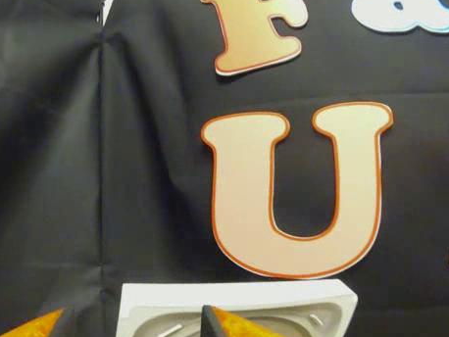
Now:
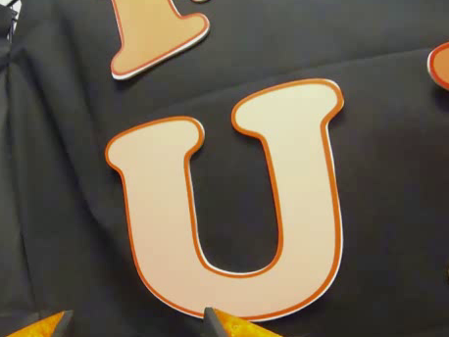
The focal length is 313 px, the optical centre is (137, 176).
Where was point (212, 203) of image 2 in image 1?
[286, 182]
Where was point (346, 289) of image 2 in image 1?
[376, 259]
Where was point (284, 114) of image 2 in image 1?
[351, 123]
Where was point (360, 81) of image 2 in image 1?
[406, 109]
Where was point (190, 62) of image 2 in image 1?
[283, 73]
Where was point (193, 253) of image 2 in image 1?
[266, 216]
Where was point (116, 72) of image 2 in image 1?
[220, 69]
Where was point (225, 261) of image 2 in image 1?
[290, 226]
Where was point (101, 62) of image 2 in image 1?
[203, 58]
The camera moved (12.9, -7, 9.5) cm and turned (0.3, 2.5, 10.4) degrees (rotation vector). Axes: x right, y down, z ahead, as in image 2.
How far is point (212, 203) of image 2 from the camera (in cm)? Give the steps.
Match in image 1: (286, 182)
Lens distortion: too large to triangulate
Depth ≈ 40.6 cm
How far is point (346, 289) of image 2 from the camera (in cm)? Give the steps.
Match in image 1: (376, 259)
Lens distortion: too large to triangulate
Depth ≈ 29.2 cm
